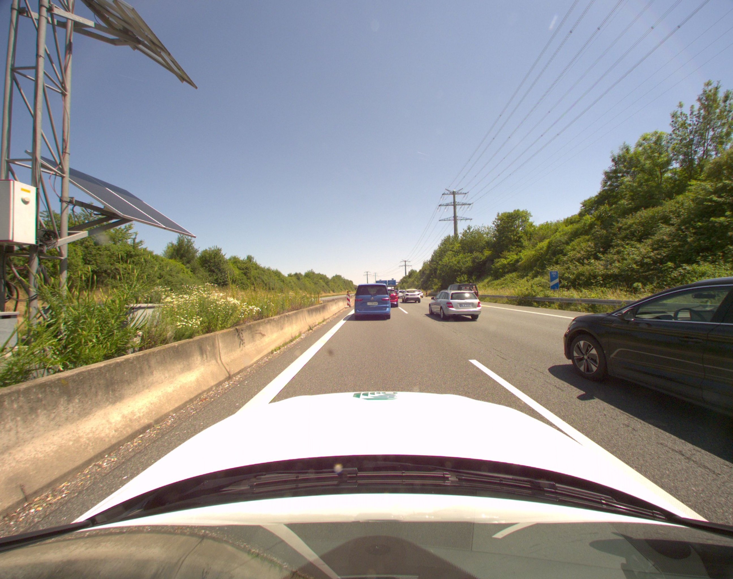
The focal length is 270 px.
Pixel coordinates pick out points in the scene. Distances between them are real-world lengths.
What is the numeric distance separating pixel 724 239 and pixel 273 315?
21.5 meters

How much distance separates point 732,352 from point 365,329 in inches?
346

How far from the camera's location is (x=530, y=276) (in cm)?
3084

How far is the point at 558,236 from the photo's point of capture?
95.1 feet

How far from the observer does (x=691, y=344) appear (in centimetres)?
302

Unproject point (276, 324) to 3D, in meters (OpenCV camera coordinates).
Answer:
(-2.64, 1.01, 7.63)

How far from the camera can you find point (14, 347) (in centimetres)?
234

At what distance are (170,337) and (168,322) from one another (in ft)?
0.93

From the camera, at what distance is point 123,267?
350 centimetres

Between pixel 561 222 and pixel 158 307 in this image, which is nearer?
pixel 158 307

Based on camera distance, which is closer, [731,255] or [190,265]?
[731,255]

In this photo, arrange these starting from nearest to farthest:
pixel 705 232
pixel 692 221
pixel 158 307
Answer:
pixel 158 307
pixel 705 232
pixel 692 221

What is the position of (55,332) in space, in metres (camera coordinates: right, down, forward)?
(-3.00, 0.42, 2.61)

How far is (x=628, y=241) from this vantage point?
1903cm

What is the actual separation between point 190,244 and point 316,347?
45325 mm

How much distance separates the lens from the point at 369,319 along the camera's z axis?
14.0 metres

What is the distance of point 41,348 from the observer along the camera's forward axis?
2468mm

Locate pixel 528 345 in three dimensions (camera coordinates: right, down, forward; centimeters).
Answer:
(404, 147, 708)

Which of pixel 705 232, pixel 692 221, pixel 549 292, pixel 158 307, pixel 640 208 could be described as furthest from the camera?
pixel 640 208

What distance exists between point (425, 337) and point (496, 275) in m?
36.9

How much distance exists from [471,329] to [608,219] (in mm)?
24022

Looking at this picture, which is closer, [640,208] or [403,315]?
[403,315]

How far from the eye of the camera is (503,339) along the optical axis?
26.3ft
